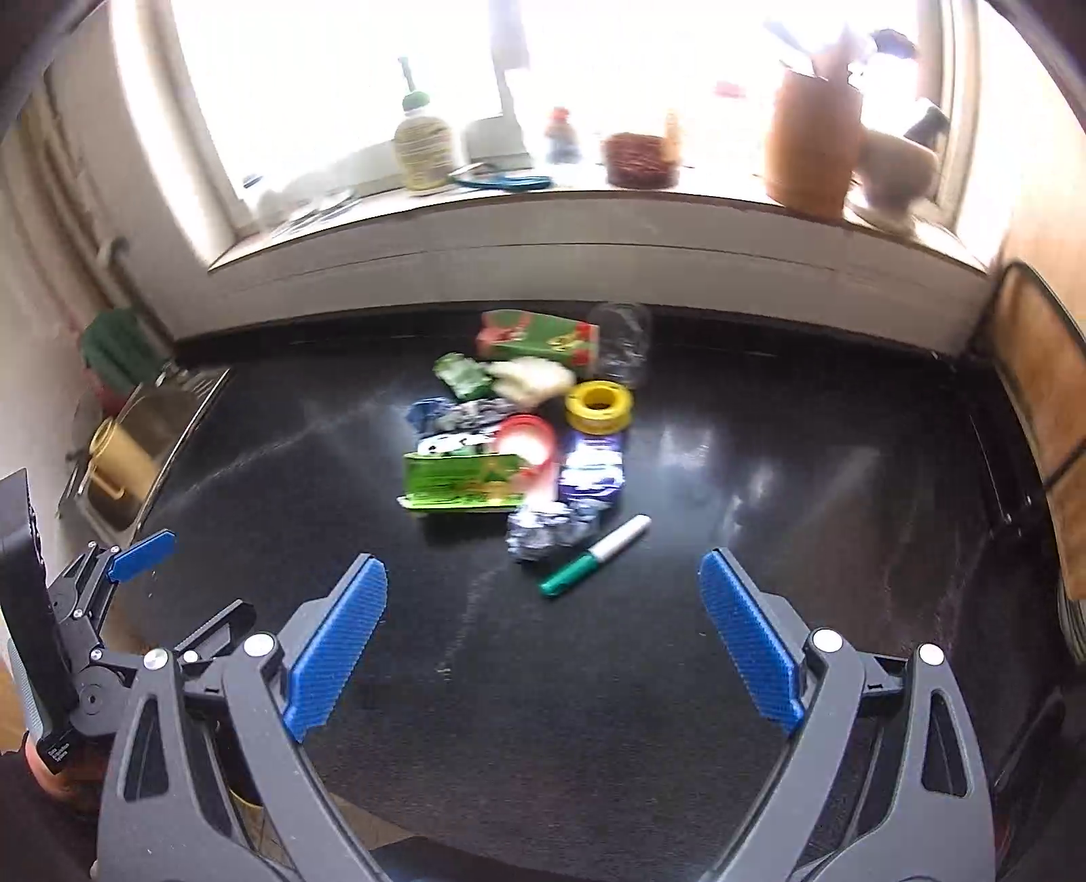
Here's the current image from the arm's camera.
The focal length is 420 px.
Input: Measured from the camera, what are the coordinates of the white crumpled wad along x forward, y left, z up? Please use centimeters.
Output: (37.2, 1.3, 6.0)
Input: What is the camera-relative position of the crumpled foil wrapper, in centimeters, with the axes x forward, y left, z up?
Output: (28.9, 0.1, -6.3)
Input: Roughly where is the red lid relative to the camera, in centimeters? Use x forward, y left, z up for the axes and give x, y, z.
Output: (35.4, 1.3, 0.2)
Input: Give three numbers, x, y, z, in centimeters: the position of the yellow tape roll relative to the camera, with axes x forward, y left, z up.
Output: (38.1, -5.2, 3.7)
